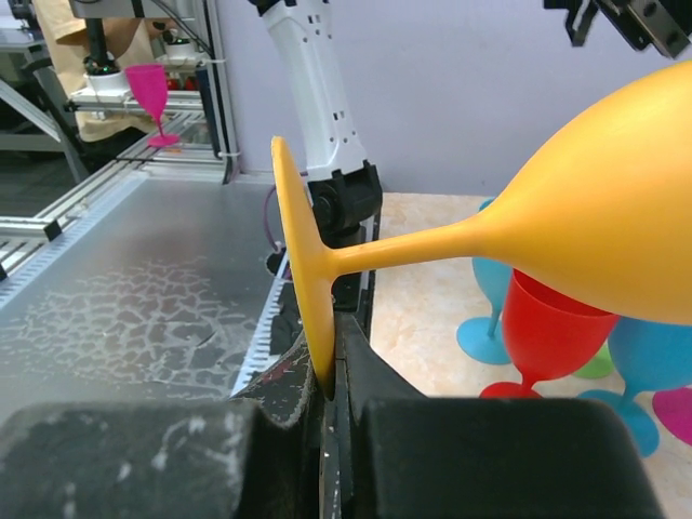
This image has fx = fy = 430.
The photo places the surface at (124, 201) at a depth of 0.778 metres.
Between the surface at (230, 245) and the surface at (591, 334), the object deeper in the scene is the surface at (230, 245).
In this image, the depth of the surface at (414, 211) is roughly 0.750 metres.
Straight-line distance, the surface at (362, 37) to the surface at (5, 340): 0.675 metres.
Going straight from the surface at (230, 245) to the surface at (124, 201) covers 0.276 metres.
